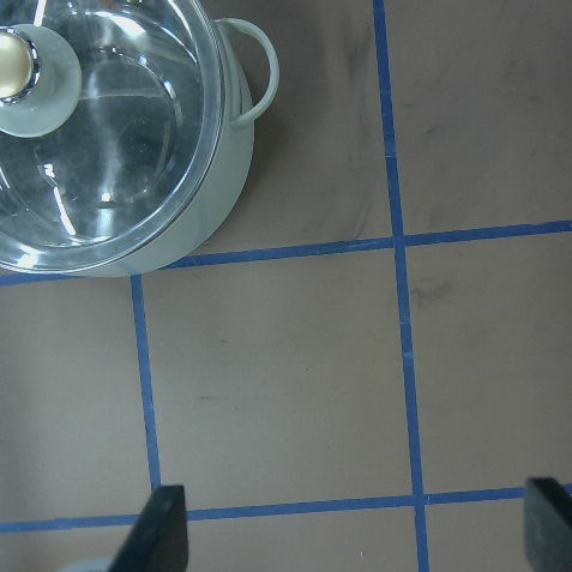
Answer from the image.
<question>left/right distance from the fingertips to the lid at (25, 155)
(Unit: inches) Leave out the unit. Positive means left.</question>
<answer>+9.5</answer>
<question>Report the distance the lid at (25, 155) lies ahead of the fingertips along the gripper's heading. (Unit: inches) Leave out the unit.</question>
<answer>11.8</answer>
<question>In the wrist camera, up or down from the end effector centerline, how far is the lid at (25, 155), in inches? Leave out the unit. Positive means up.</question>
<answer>+5.4</answer>
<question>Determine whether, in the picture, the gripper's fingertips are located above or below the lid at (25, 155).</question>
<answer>below</answer>
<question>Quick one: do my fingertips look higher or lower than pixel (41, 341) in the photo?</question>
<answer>lower</answer>
